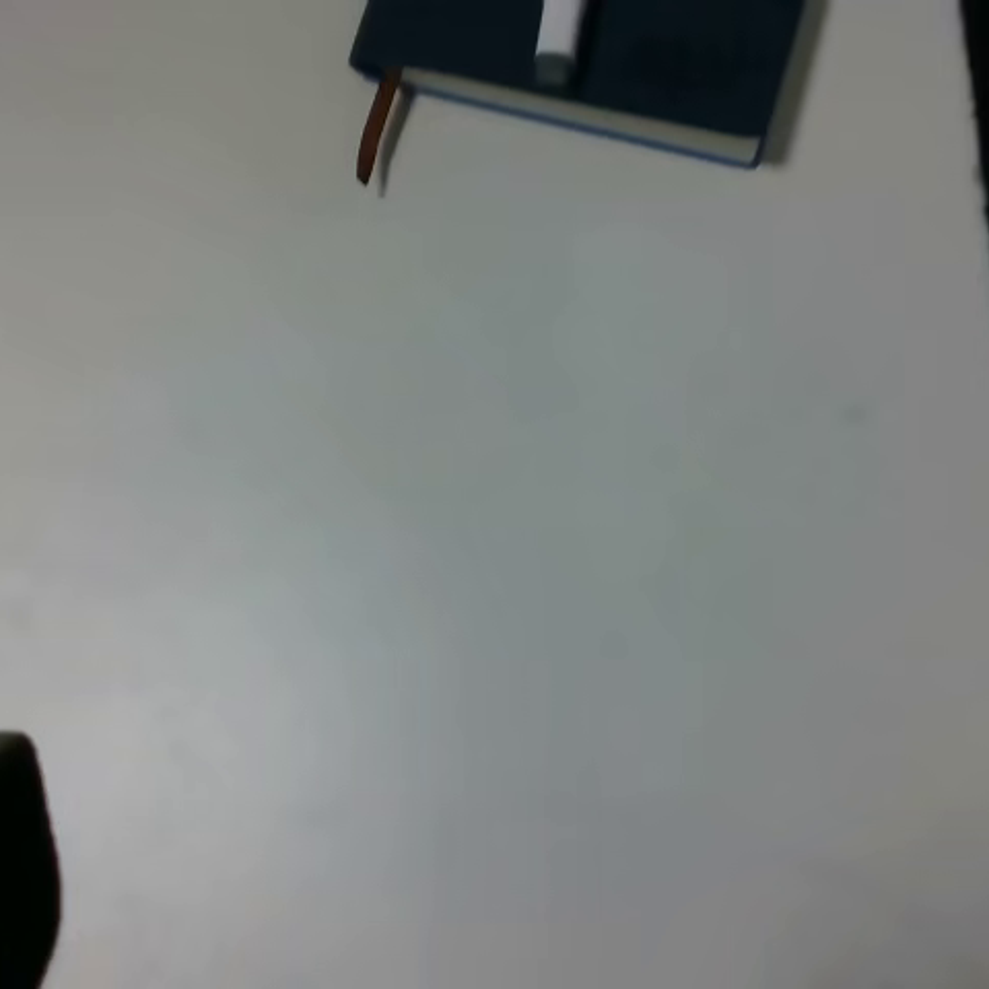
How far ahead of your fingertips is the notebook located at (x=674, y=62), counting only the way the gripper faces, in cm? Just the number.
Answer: 36.7
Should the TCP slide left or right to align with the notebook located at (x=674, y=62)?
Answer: right
